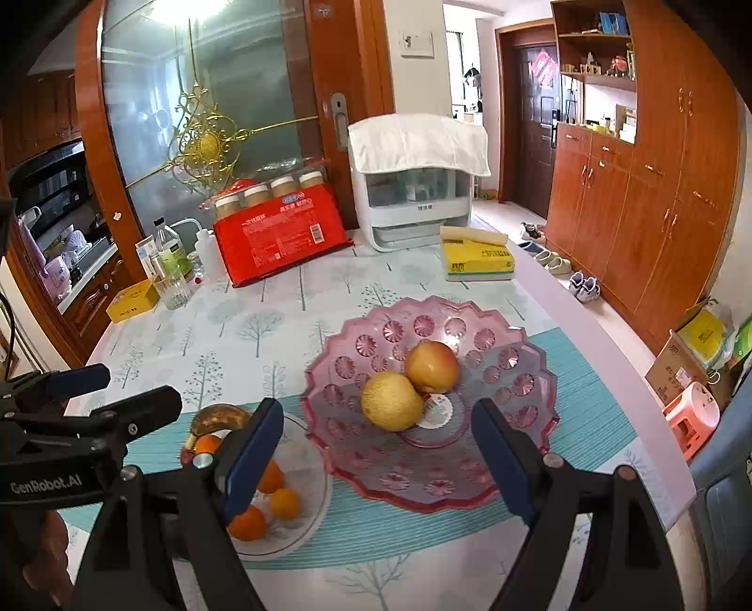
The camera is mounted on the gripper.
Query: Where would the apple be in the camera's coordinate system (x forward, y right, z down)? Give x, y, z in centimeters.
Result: (31.3, 6.2, 4.9)
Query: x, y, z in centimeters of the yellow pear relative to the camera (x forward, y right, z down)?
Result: (27.6, 1.3, 7.6)
